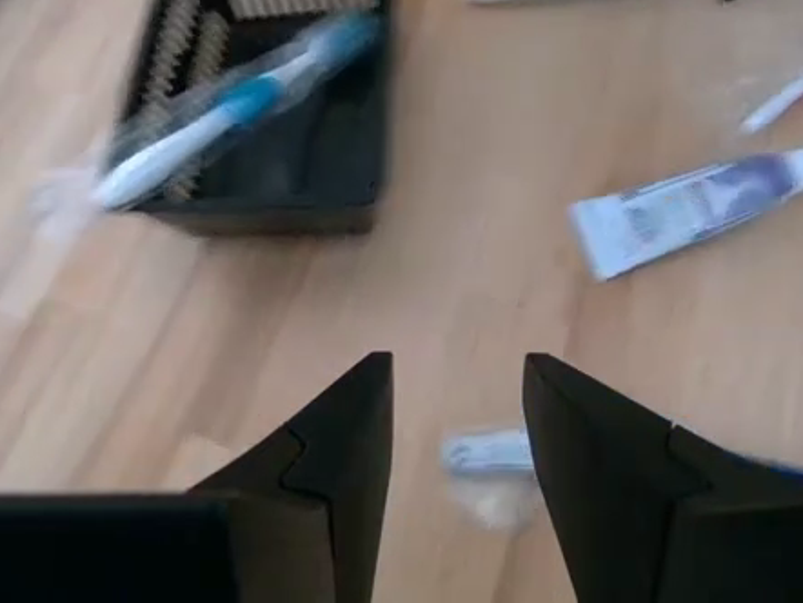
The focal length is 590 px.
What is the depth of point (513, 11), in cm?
29.9
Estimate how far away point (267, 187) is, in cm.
27.5
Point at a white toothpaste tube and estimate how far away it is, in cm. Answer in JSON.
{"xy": [644, 222], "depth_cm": 23.7}
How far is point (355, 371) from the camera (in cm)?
9.8
